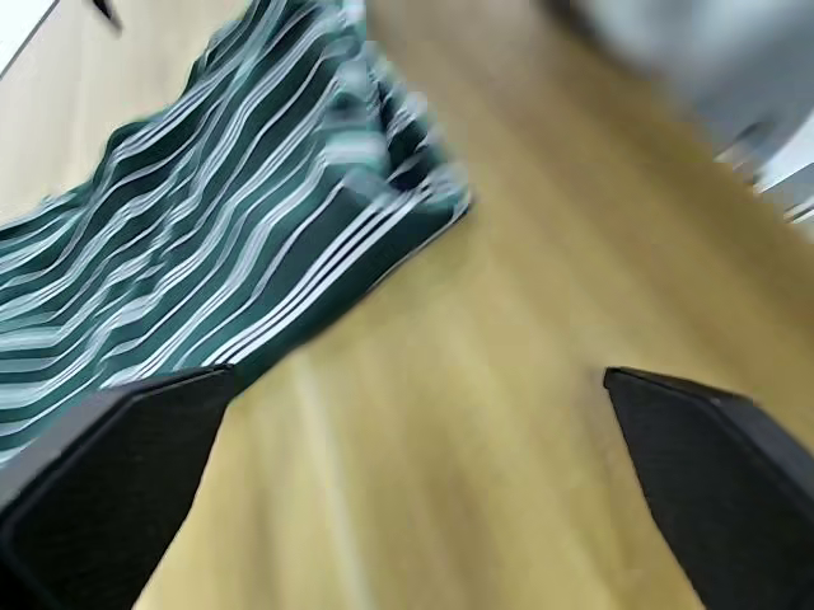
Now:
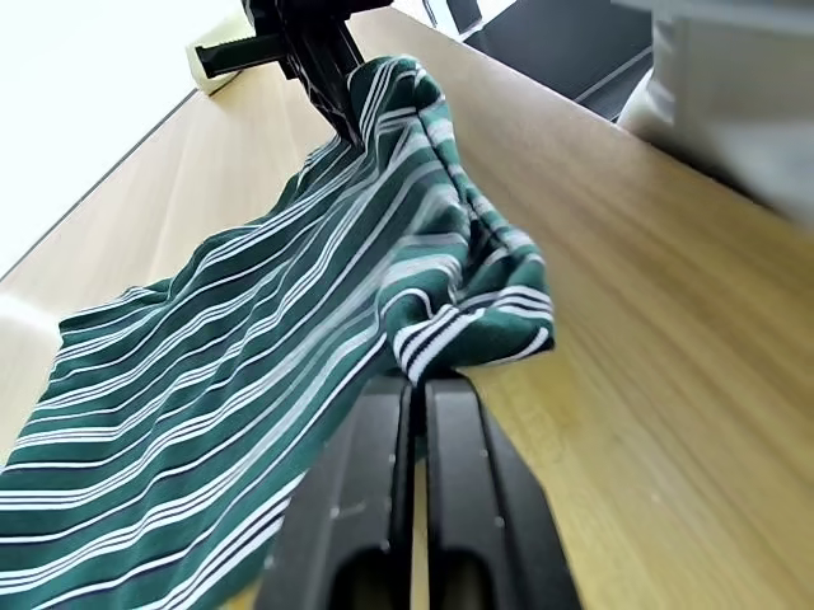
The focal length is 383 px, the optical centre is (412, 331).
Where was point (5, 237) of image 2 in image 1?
out of view
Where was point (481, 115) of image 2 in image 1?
out of view
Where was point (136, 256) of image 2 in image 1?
[52, 158]
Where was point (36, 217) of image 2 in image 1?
out of view
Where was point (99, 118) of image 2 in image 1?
out of view
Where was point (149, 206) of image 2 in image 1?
[57, 104]
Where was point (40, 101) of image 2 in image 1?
out of view
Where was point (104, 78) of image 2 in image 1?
out of view
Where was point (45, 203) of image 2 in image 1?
out of view
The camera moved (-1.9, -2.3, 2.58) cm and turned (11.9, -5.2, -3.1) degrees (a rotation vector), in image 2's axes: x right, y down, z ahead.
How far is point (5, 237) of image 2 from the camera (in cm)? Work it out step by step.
In image 1: out of view, so can't triangulate
Depth ~ 69.5 cm
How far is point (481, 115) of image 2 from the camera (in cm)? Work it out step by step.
In image 1: out of view, so can't triangulate
Depth ~ 20.5 cm
